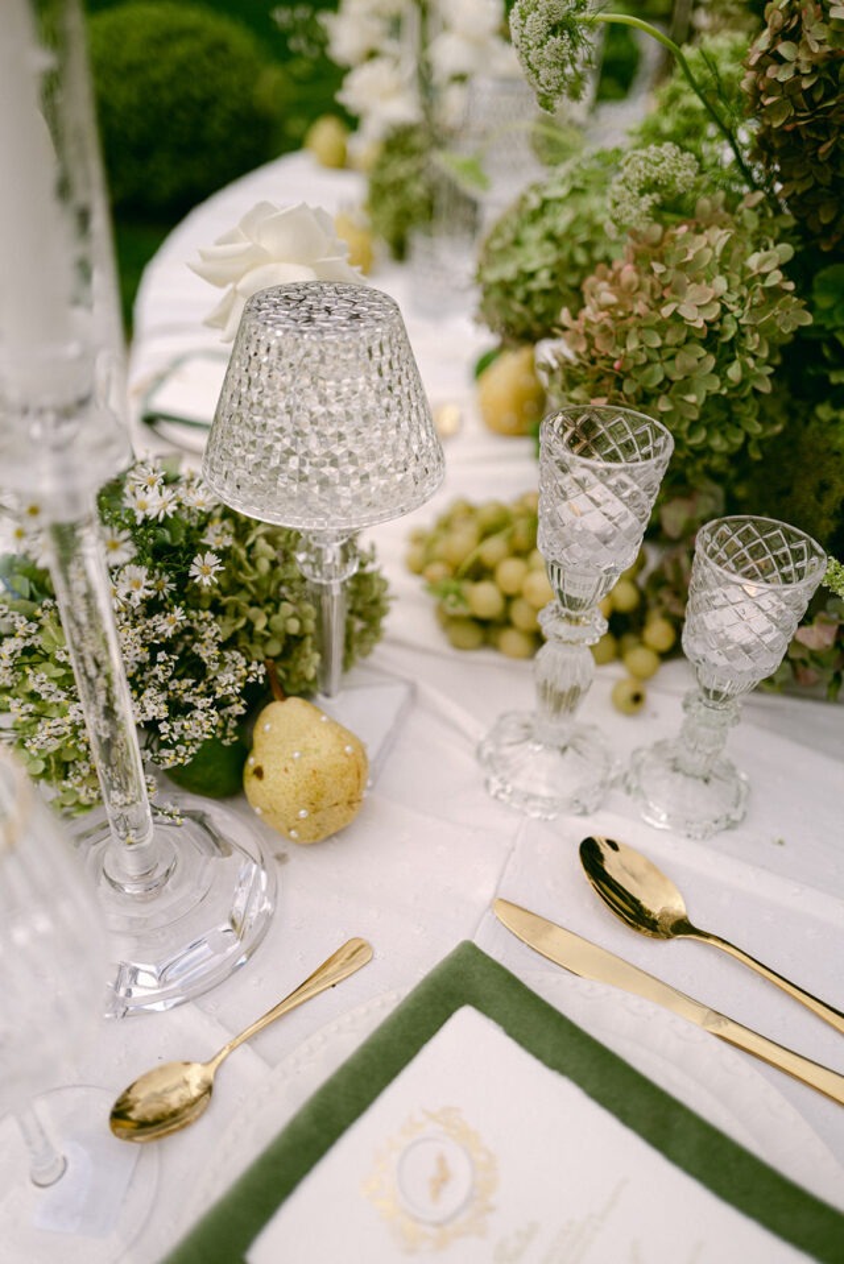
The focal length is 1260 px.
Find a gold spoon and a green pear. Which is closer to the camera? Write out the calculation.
Gold spoon: pixel (195, 1078), depth ≈ 52.6 cm
Green pear: pixel (305, 771), depth ≈ 61.7 cm
Comparison: 52.6 < 61.7
Answer: gold spoon
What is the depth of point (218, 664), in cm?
62.4
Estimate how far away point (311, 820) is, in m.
0.623
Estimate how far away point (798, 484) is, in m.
0.728
